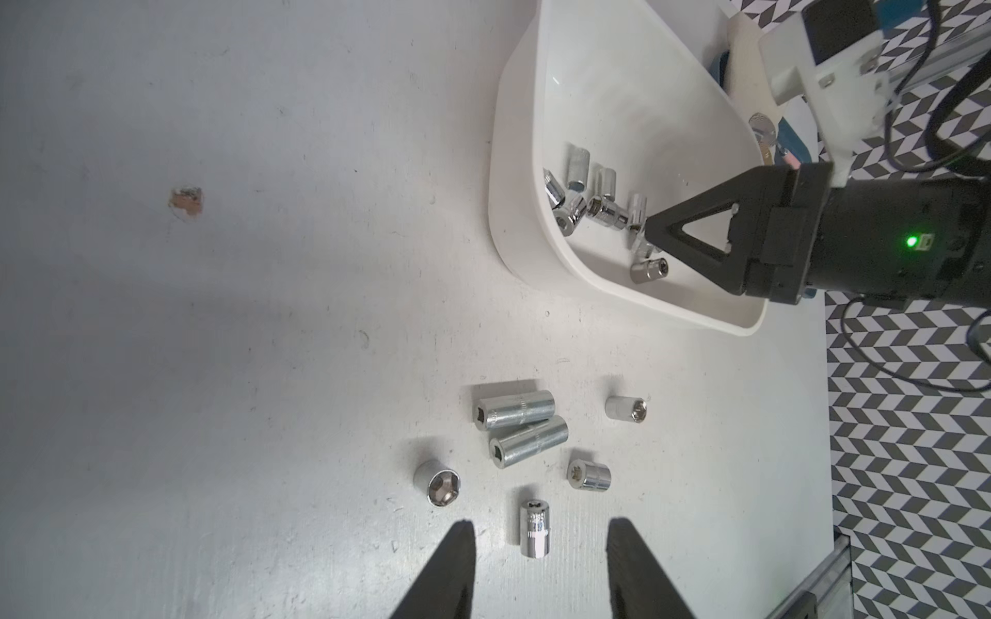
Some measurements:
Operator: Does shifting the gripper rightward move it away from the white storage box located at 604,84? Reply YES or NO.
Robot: NO
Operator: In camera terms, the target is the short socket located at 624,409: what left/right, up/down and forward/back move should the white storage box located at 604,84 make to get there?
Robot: 1.5 cm to the right, 21.9 cm down and 0.1 cm forward
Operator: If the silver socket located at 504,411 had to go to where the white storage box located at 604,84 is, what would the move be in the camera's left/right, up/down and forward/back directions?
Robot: 7.0 cm to the right, 20.7 cm up and 5.7 cm forward
